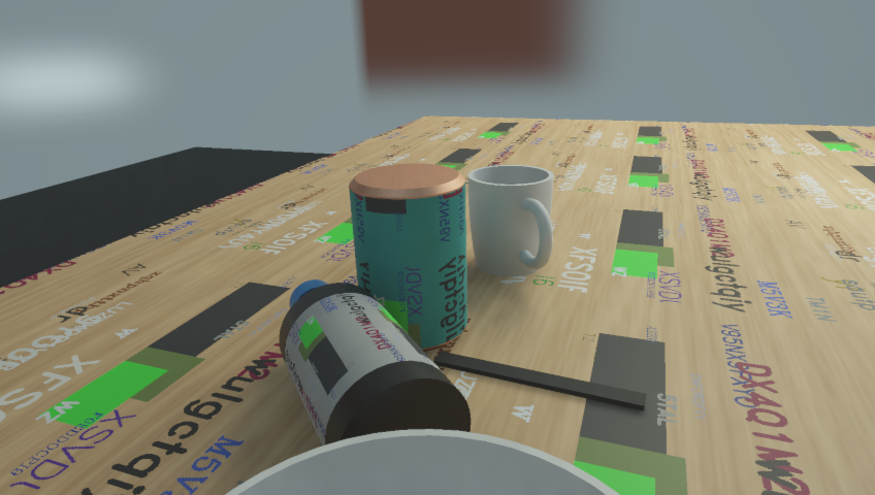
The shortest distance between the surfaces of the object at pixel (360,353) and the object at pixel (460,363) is 3.2 cm.
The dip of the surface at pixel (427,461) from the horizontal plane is 61°.
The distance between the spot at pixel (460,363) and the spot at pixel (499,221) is 14.3 cm.
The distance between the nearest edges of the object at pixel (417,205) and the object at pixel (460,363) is 0.5 cm.
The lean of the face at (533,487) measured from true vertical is 29°.
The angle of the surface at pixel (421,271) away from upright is 0°.
